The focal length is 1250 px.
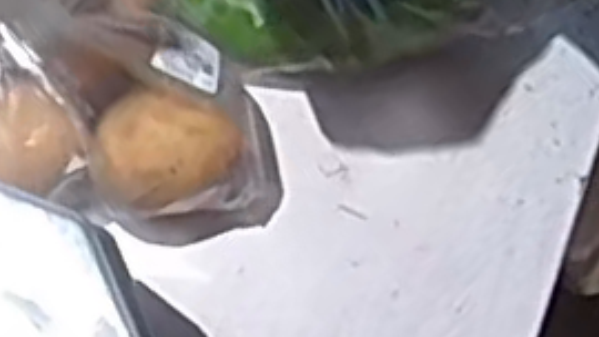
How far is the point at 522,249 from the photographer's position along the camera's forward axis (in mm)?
710

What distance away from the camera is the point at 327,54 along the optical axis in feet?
2.309

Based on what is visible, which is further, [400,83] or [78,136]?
[400,83]

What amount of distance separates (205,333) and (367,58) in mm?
176

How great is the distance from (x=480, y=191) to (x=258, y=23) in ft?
0.524

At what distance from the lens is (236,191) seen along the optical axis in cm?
67.8

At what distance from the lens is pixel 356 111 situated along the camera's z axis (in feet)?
2.386

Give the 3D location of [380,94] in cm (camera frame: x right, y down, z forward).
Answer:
(4.7, -4.3, 73.1)

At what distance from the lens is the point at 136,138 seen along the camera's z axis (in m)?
0.662

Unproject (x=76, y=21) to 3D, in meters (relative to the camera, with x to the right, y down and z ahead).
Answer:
(-0.114, -0.076, 0.637)

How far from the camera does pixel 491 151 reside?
734 millimetres

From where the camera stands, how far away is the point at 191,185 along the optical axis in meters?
0.658

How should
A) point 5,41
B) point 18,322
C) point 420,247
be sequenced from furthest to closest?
point 420,247 → point 5,41 → point 18,322

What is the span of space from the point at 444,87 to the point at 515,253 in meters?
0.106

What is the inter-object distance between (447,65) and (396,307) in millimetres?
146

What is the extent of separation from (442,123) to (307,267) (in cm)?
11.7

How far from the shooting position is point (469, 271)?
702 millimetres

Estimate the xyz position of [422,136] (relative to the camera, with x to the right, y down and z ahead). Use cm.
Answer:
(7.1, -1.9, 73.3)

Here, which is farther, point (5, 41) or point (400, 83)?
point (400, 83)

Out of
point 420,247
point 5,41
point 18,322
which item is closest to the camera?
point 18,322

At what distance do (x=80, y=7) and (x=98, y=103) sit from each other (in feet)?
0.171

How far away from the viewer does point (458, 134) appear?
737 mm

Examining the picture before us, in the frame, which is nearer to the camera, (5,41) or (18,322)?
(18,322)
